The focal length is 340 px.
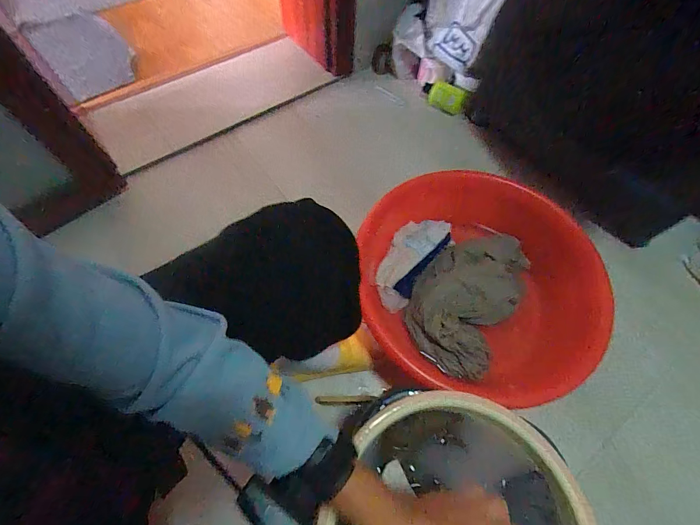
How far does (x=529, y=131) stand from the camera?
42.53 inches

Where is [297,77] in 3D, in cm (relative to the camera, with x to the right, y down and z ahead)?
(-19.1, -67.8, 124.7)

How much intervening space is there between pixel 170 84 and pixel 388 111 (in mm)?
753

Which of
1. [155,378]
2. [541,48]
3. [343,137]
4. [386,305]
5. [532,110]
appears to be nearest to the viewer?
[155,378]

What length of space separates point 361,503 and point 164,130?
1175 millimetres

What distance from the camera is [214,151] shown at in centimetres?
99.9

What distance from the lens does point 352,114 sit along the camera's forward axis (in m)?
1.299

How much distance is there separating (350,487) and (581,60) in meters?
1.085

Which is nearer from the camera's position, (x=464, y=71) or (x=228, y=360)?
(x=228, y=360)

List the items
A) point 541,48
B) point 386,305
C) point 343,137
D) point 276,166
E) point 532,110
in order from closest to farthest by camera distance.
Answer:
point 386,305
point 541,48
point 532,110
point 276,166
point 343,137

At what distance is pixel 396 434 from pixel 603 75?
99.3 cm

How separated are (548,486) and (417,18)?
1.198 m

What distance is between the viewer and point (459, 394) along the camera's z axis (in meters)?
0.478

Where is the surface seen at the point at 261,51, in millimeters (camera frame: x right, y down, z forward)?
(-306, -733, 1180)

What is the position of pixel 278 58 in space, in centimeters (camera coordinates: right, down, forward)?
(-25.0, -71.6, 119.2)

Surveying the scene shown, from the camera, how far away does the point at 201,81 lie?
1154 millimetres

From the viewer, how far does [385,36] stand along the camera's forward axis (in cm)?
118.1

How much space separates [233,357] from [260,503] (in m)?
0.114

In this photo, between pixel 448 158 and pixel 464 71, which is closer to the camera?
pixel 464 71

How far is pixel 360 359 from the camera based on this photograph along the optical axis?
675 mm

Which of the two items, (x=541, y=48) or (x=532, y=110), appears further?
(x=532, y=110)

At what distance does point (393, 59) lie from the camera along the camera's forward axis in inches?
45.13

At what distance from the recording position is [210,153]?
99.8 centimetres
